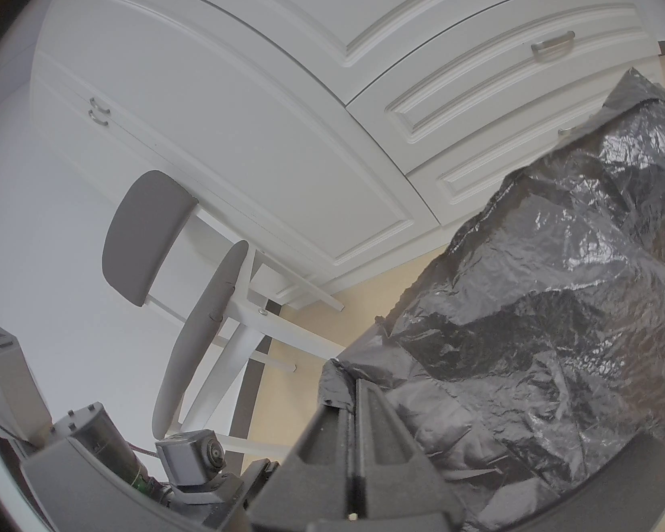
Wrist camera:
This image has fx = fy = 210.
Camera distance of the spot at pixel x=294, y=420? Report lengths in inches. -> That's 24.5in.
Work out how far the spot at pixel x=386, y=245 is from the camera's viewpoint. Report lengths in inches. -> Roughly 23.3in.
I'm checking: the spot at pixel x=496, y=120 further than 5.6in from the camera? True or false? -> true
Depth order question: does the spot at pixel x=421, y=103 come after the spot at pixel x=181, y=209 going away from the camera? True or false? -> false
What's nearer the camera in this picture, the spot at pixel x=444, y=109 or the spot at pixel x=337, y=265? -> It's the spot at pixel x=444, y=109.
